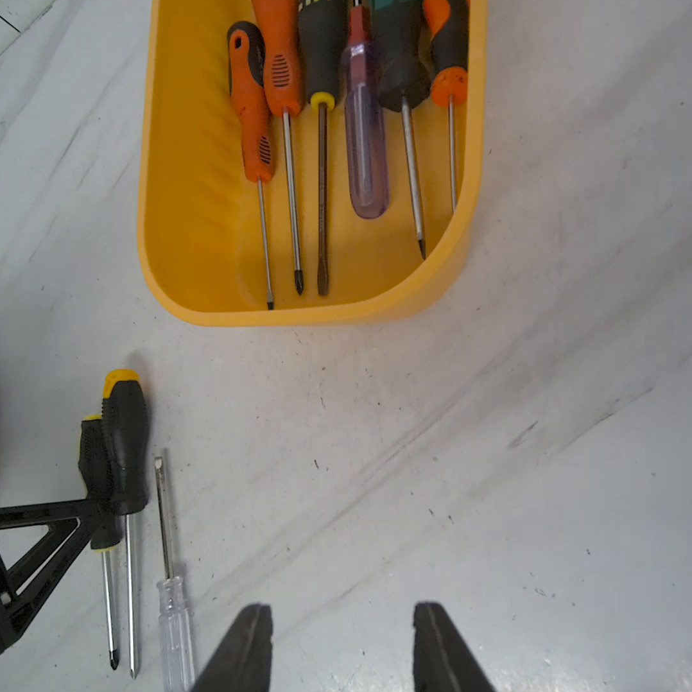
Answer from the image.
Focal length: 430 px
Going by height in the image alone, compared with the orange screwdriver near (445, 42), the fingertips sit lower.
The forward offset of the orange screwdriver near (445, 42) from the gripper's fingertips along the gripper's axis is 18.6 centimeters.
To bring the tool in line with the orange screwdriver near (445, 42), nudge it right.
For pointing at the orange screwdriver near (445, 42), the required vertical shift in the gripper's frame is up.
